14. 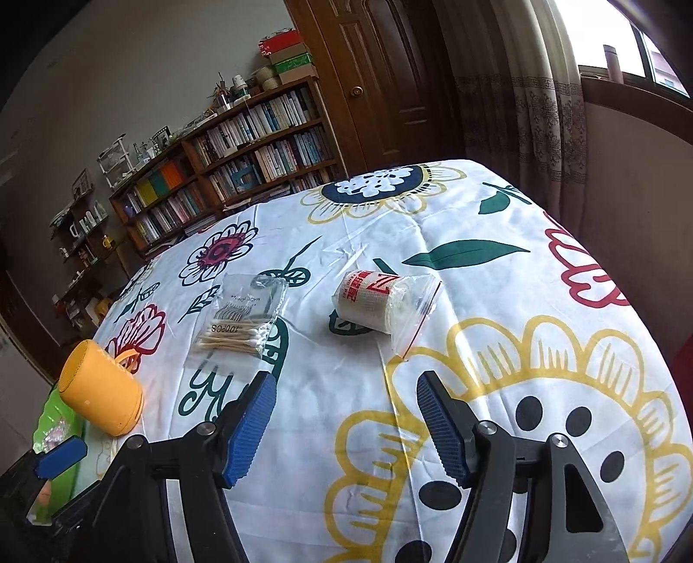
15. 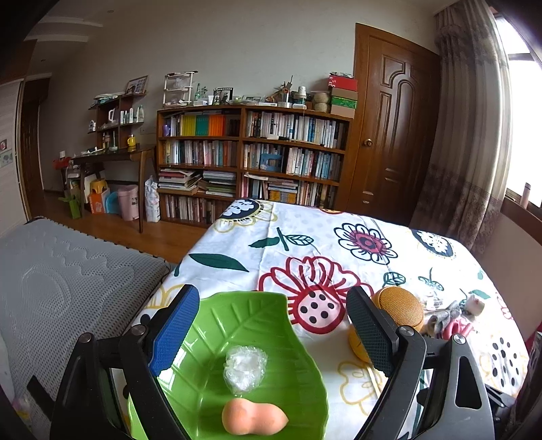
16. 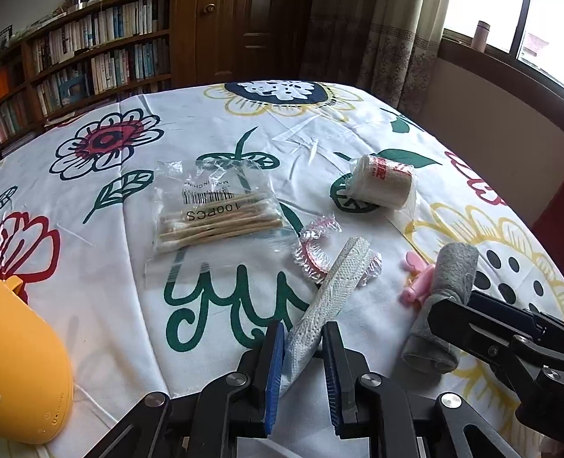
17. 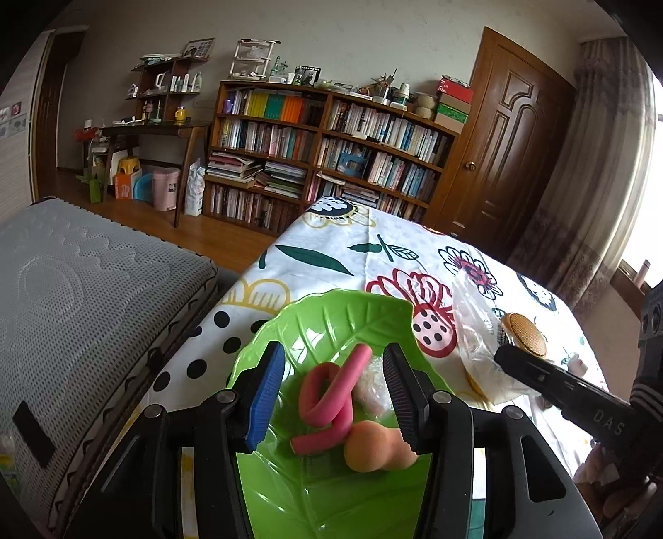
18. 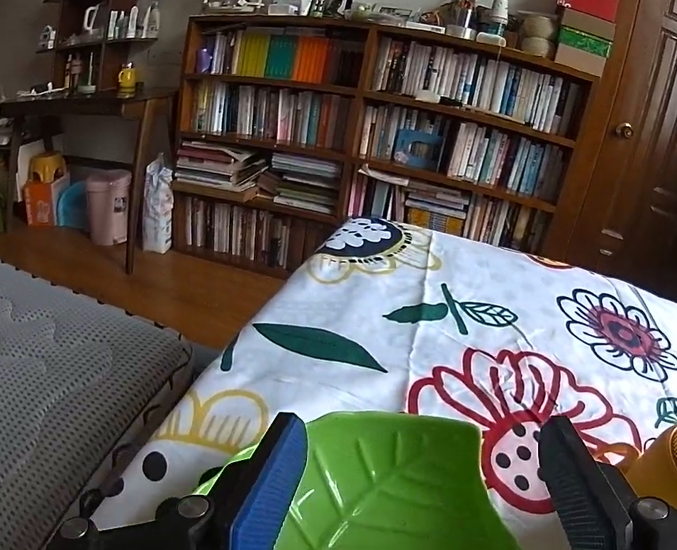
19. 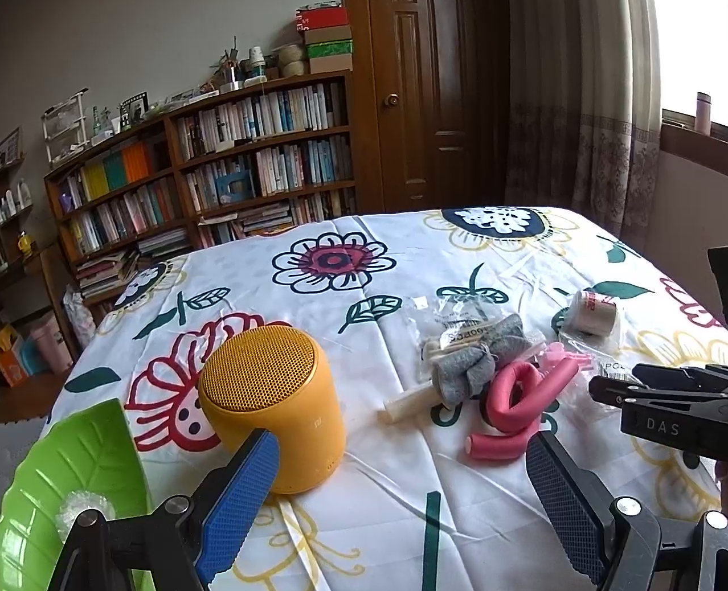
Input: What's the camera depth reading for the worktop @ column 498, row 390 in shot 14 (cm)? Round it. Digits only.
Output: 13
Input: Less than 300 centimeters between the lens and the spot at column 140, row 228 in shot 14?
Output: Yes
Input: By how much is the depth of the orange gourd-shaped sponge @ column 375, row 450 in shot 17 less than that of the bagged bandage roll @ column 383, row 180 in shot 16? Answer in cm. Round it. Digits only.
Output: 4
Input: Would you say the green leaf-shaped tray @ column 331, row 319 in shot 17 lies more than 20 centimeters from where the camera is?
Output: Yes
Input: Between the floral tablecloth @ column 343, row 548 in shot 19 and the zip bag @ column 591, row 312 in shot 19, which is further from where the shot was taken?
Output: zip bag
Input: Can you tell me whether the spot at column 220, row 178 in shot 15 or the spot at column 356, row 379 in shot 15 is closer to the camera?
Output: spot at column 356, row 379 in shot 15
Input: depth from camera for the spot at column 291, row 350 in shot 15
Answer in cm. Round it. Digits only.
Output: 20
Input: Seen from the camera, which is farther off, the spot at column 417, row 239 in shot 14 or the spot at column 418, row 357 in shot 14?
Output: spot at column 417, row 239 in shot 14
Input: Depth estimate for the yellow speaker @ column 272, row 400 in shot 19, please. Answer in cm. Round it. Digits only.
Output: 14
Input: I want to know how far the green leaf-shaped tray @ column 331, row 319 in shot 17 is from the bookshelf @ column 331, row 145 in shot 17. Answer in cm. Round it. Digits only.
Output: 152
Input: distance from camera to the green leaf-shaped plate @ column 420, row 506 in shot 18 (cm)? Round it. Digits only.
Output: 21
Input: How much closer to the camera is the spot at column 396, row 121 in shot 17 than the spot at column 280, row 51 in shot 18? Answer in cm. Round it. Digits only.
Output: 28
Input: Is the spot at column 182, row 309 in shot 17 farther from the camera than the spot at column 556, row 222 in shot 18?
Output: No
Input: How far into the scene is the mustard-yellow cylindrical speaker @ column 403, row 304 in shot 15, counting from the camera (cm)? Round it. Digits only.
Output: 18
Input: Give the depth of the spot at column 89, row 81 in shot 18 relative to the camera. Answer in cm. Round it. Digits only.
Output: 184
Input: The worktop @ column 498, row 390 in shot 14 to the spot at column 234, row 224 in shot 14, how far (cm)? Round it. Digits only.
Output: 45
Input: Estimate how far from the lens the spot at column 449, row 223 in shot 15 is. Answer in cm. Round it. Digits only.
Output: 116
